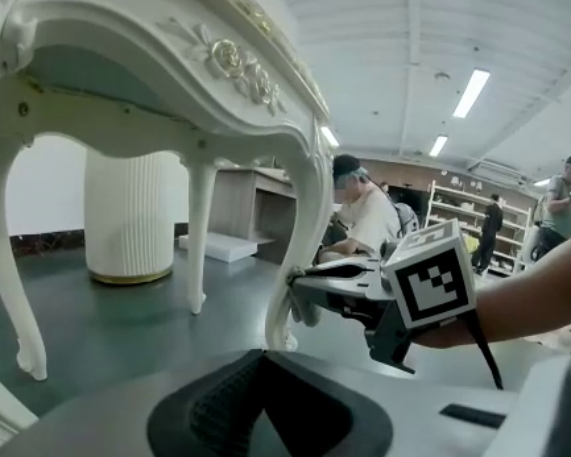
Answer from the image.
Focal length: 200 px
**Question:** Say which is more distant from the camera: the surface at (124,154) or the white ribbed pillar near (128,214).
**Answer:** the white ribbed pillar near (128,214)

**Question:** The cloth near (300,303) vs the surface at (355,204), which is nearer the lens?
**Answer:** the cloth near (300,303)

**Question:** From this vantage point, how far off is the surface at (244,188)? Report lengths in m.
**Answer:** 1.096 metres

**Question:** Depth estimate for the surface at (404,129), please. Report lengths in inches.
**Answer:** 153.3 inches

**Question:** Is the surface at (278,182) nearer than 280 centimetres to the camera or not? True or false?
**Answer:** true

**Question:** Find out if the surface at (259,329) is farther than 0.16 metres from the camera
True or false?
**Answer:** true

